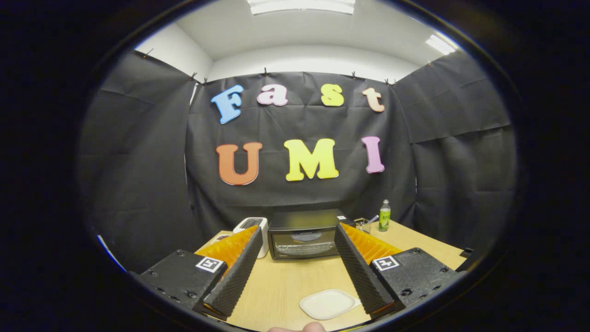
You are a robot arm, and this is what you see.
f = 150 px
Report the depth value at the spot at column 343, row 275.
38.3 centimeters

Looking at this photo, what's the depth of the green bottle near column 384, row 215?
67.9 centimeters

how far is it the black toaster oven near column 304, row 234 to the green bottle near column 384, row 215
47.5 centimeters

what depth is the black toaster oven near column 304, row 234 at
49.3 centimeters

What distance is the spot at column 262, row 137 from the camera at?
95.5 centimeters

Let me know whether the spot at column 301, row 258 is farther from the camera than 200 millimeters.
Yes

